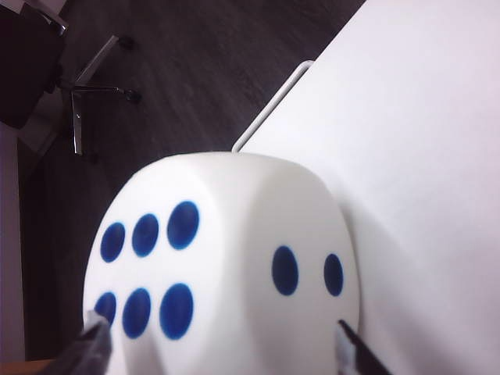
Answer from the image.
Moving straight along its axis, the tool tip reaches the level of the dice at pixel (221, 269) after 1.2 centimeters.
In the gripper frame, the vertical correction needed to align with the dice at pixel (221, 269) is 0.9 centimeters up.
